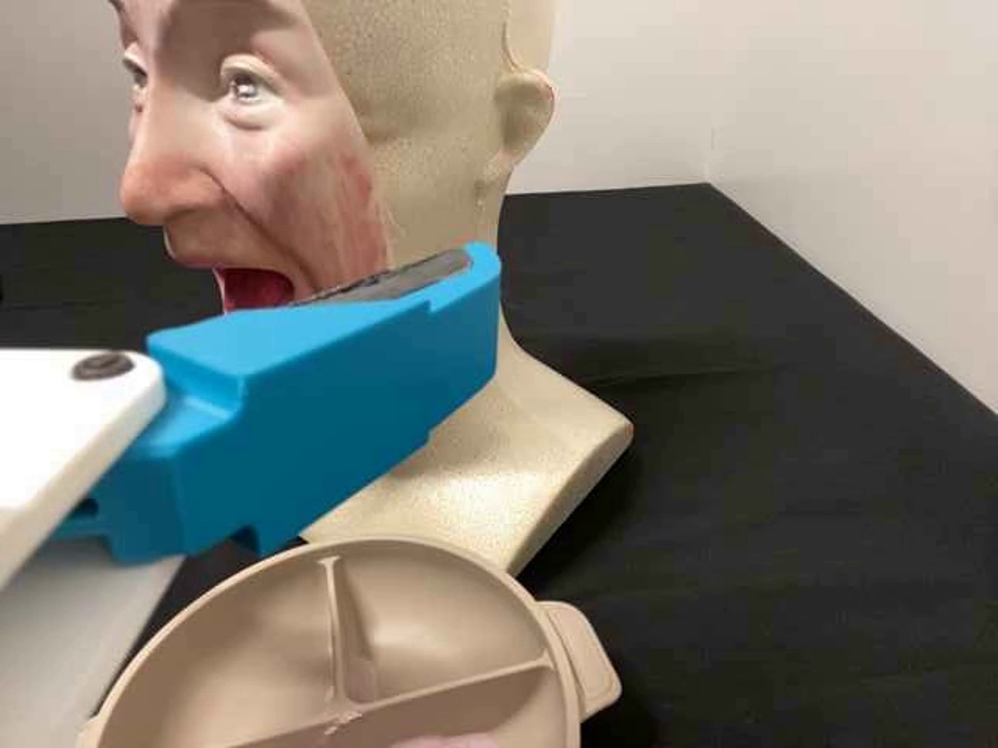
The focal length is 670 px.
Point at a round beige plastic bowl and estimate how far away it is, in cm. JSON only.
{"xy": [376, 642], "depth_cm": 31.3}
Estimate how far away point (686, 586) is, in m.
0.348
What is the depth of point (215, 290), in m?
0.695
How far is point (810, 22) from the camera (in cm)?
65.9
